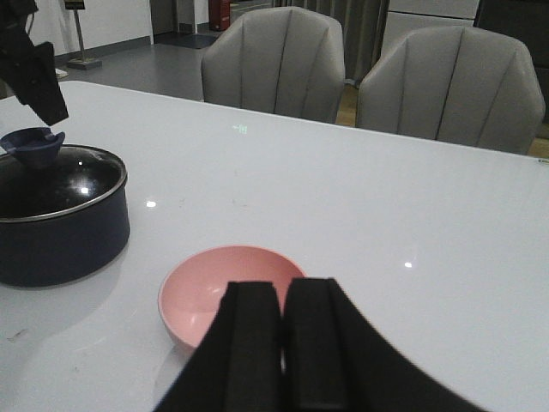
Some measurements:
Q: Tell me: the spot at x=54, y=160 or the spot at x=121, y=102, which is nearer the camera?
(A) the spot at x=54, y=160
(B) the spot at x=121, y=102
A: A
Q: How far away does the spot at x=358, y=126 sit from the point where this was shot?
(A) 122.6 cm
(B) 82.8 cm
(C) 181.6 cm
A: A
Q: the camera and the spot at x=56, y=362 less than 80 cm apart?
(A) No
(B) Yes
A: B
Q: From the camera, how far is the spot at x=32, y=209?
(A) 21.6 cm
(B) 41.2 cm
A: B
